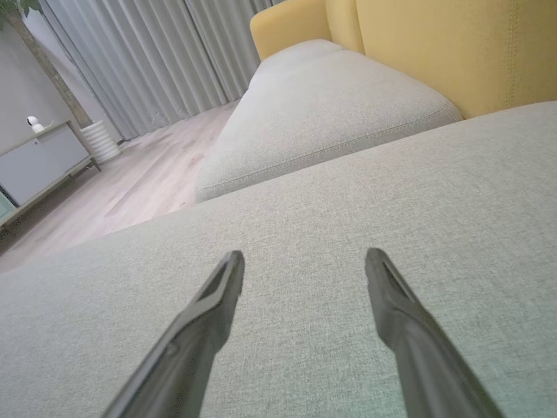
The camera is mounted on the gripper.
Quick check: how far is the point at (287, 187) from the point at (436, 271) in inches? Answer in JSON.
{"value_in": 8.7}
Quick check: how far is the point at (457, 241) from the point at (344, 230) in inches? Answer in JSON.
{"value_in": 3.4}
Quick check: how far is the point at (377, 277) from the point at (359, 71) in inches? Answer in JSON.
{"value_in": 35.1}
Compute the depth of the point at (344, 230) in camera coordinates. Report lengths in inches. Answer in JSON.
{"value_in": 10.0}
Depth estimate for the point at (517, 82), please. Report lengths in inches. Answer in JSON.
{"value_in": 17.6}
Where along the depth axis is the point at (436, 271), counting from the camera in inches? Answer in JSON.
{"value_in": 7.4}
Estimate how far from the lens the point at (377, 277) is. Report lengths in inches. Answer in JSON.
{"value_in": 3.5}
Tell me how far into the scene the point at (457, 241) sits, measured from the camera. Report lengths in inches. Answer in JSON.
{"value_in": 7.9}
